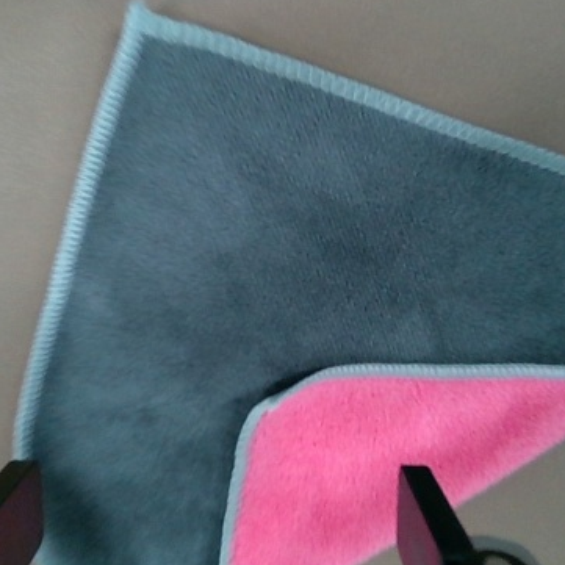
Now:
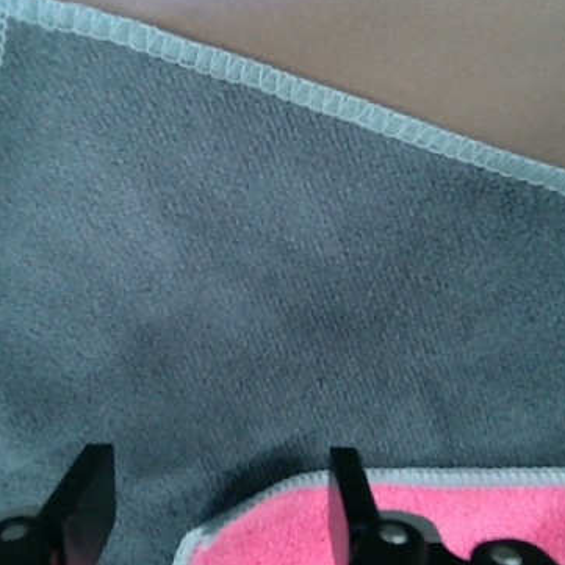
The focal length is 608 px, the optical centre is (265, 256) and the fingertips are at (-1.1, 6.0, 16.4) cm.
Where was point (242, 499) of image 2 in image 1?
[289, 389]
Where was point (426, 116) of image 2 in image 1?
[426, 103]
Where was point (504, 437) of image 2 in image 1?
[482, 342]
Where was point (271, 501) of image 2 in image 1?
[311, 388]
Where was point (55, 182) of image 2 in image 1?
[163, 149]
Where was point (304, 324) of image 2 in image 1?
[337, 255]
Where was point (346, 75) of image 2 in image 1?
[371, 72]
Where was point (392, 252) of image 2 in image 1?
[400, 202]
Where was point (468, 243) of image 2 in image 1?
[455, 195]
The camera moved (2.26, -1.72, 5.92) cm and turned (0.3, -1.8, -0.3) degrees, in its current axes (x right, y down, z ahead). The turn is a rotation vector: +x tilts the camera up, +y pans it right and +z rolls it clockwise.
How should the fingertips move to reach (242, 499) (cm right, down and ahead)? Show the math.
In image 1: (289, 389)
Lens distortion: small
Corrected for the turn = (289, 389) rotated by (-0.3, 1.8, 0.3) degrees = (307, 393)
Parallax in y = 393 - 499 = -106 px
Pixels from centre = 393 - 256 = 137 px
Depth = (focal length * move down - pixels from centre * move ahead) / parallax = (608 * (-1.72) - 137 * 5.92) / (-106) = (-1045.76 - 811.04) / (-106) = -1856.8 / (-106) = 17.5 cm
Right of the camera = (x - centre x) * depth / focal length = (242 - 265) * 17.5 / 608 = -0.7 cm
Down from the camera = (y - centre y) * depth / focal length = (499 - 256) * 17.5 / 608 = 7.0 cm
Offset = (right, down, depth) - fingertips = (-0.7, 7.0, 17.5) - (-1.1, 6.0, 16.4) = (0.4, 1.0, 1.1) cm
Between the fingers? maybe
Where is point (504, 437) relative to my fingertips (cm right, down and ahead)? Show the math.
In image 1: (482, 342)
Lens distortion: small
Corrected for the turn = (482, 342) rotated by (-0.3, 1.8, 0.3) degrees = (503, 347)
Parallax in y = 347 - 437 = -90 px
Pixels from centre = 347 - 256 = 91 px
Depth = (focal length * move down - pixels from centre * move ahead) / parallax = (608 * (-1.72) - 91 * 5.92) / (-90) = (-1045.76 - 538.72) / (-90) = -1584.48 / (-90) = 17.6 cm
Right of the camera = (x - centre x) * depth / focal length = (504 - 265) * 17.6 / 608 = 6.9 cm
Down from the camera = (y - centre y) * depth / focal length = (437 - 256) * 17.6 / 608 = 5.2 cm
Offset = (right, down, depth) - fingertips = (6.9, 5.2, 17.6) - (-1.1, 6.0, 16.4) = (8.0, -0.8, 1.2) cm
Between the fingers? no
